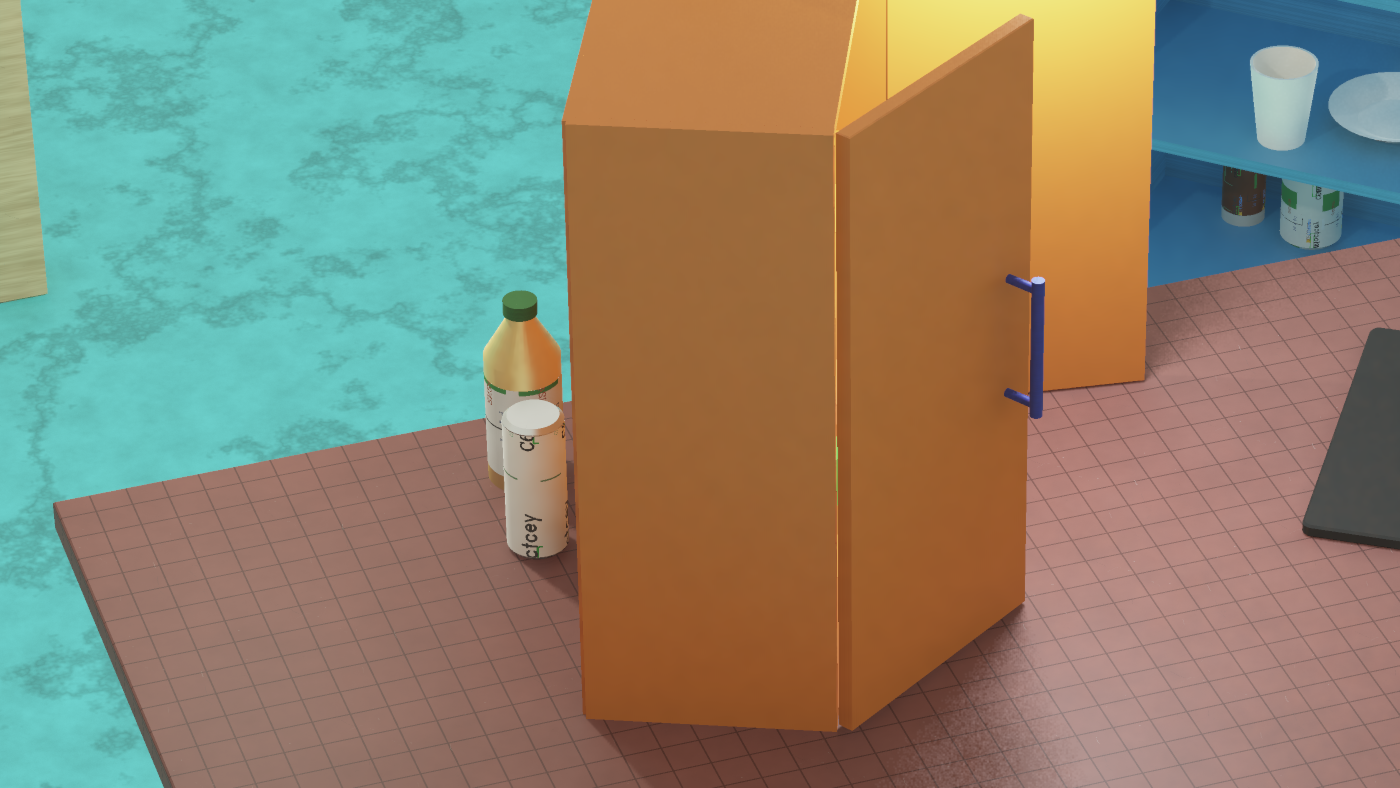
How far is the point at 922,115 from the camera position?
456.1cm

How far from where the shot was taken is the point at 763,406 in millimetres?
4639

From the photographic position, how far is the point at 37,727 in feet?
20.123

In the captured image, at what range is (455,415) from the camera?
6606mm

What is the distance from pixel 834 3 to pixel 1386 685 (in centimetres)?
74.0

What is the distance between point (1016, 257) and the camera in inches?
186.82

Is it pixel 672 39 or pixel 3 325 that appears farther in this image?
pixel 3 325

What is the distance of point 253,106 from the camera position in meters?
7.177

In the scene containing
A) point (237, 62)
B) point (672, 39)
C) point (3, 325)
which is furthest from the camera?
point (237, 62)

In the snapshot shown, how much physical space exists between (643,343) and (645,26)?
9.87 inches

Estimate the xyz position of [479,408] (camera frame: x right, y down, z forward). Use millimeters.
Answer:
(-248, 16, 6617)

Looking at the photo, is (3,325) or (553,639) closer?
(553,639)

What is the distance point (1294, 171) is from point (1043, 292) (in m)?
1.848

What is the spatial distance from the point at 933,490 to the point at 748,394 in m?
0.219

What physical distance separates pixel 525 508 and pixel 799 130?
0.613 meters

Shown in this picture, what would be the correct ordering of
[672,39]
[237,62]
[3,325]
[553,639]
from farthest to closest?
1. [237,62]
2. [3,325]
3. [553,639]
4. [672,39]

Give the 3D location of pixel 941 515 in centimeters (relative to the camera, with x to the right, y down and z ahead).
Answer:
(19.7, 9.9, 479.5)

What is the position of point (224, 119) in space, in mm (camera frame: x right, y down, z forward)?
(-578, -334, 7153)

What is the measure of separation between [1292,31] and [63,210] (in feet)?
4.809

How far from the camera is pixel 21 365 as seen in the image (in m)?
6.707

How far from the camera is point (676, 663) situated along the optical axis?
478.8 cm

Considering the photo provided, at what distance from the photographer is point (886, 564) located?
475.5 cm
